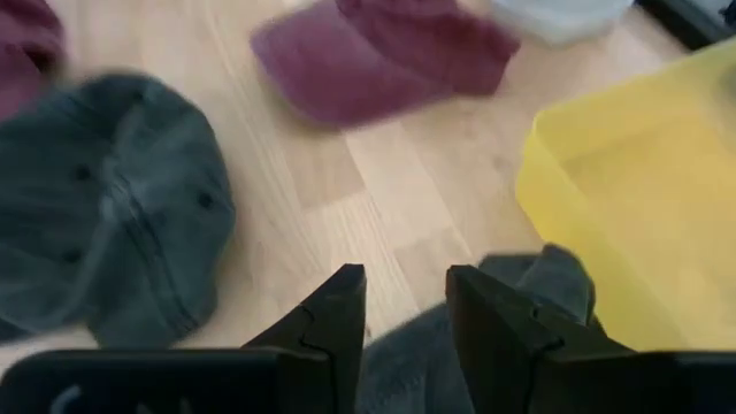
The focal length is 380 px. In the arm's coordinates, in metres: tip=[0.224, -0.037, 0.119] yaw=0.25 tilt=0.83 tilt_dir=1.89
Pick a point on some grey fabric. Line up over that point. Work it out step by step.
Grey fabric: pixel (412, 383)
Where the gripper would land: (404, 333)
Error right in the picture: about 0.003 m
Error up in the picture: about -0.025 m
Picture right, in the arm's axes = (cos(yaw), sin(yaw)) = (cos(0.25), sin(0.25)) = (0.969, 0.247)
Picture up, in the arm's axes = (-sin(yaw), cos(yaw)) = (-0.247, 0.969)
Move = error right * picture right + error up * picture up = 0.003 * (0.969, 0.247) + (-0.025) * (-0.247, 0.969) = (0.009, -0.023) m
Goal = tip + move = (0.224, -0.037) + (0.009, -0.023) = (0.233, -0.060) m
Length of the move = sqrt(0.009^2 + (-0.023)^2) = 0.025 m
Lined up already (within 0.02 m)? 0.025 >= 0.02, so no
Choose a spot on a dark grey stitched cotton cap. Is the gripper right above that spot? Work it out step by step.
Dark grey stitched cotton cap: pixel (119, 211)
Where the gripper would land: (404, 333)
Error right in the picture: about -0.148 m
Error up in the picture: about 0.055 m
Picture right, in the arm's axes = (cos(yaw), sin(yaw)) = (cos(0.25), sin(0.25)) = (0.969, 0.247)
Picture up, in the arm's axes = (-sin(yaw), cos(yaw)) = (-0.247, 0.969)
Move = error right * picture right + error up * picture up = -0.148 * (0.969, 0.247) + 0.055 * (-0.247, 0.969) = (-0.157, 0.017) m
Goal = tip + move = (0.224, -0.037) + (-0.157, 0.017) = (0.067, -0.020) m
Length of the move = sqrt((-0.157)^2 + 0.017^2) = 0.158 m
Lined up (within 0.02 m)? 0.158 >= 0.02, so no
